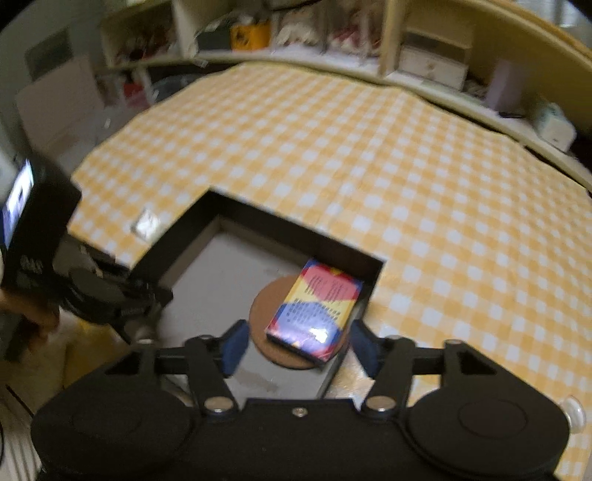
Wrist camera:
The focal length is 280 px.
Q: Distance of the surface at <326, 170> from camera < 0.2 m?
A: Nope
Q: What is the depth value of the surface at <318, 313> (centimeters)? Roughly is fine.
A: Roughly 24 cm from the viewpoint.
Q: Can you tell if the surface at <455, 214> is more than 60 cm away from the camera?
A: Nope
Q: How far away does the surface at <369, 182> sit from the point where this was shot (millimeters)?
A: It's about 365 mm away.
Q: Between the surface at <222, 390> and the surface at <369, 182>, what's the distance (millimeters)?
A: It's about 351 mm.
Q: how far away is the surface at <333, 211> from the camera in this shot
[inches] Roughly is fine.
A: Around 13 in.
